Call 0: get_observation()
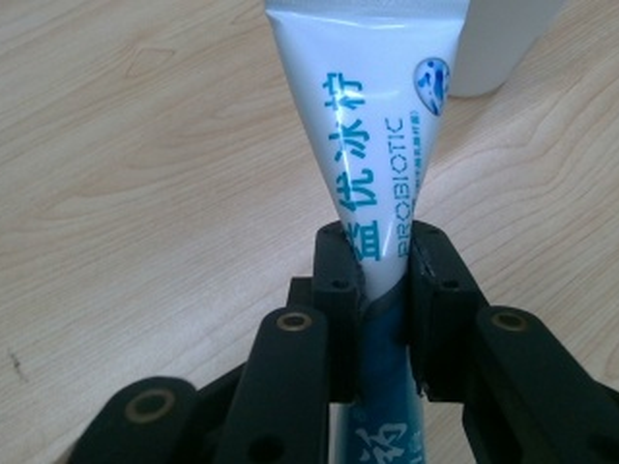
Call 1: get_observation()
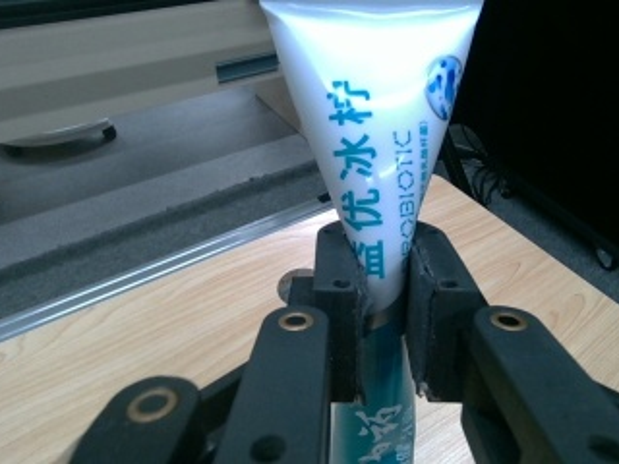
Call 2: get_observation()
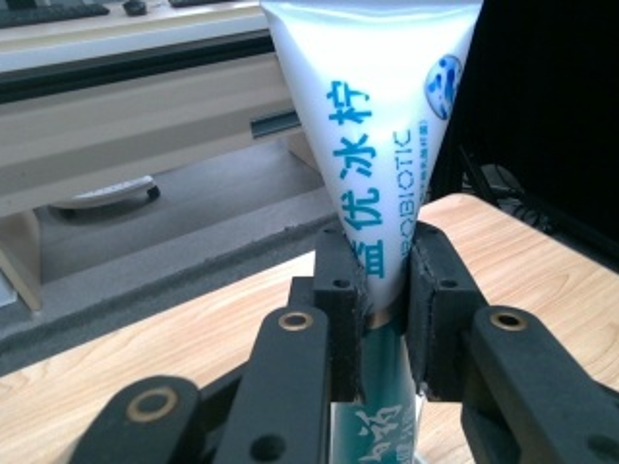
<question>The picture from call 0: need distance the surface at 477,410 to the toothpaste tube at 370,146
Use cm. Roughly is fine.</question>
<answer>5 centimeters</answer>
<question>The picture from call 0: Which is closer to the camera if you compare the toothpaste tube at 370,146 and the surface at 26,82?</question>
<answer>the toothpaste tube at 370,146</answer>
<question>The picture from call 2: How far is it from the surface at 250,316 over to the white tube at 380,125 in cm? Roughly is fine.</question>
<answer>34 centimeters</answer>
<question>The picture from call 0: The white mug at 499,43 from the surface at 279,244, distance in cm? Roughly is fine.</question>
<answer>14 centimeters</answer>
